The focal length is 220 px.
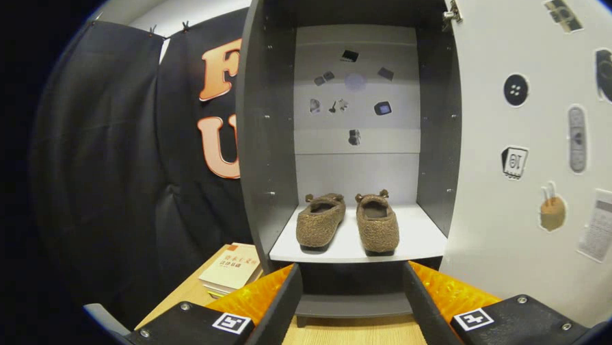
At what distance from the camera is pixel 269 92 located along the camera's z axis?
1.275ft

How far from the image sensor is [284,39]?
1.397 ft

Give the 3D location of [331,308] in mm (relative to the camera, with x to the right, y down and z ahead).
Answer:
(40, 346, 411)

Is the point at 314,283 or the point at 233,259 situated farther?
the point at 233,259

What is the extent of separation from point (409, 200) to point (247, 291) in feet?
1.848

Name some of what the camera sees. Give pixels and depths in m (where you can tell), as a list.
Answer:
- grey shoe cabinet [262,124]: 0.370 m
- white shelf [412,237]: 0.378 m
- hinge [452,13]

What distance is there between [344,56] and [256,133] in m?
0.381

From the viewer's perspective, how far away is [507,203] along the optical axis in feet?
0.539

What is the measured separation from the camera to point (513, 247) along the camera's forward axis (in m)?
0.144

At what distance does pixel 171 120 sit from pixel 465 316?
1.111 m

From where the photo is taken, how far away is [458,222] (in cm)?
27.8

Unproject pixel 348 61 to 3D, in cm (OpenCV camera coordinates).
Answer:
(10.0, -34.3, 53.0)

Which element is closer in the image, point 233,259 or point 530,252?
point 530,252

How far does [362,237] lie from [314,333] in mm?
373

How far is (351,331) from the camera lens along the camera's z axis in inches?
16.64

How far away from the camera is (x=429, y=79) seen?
1.376ft

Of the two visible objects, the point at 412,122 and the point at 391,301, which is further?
the point at 412,122

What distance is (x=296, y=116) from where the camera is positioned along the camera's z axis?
22.73 inches
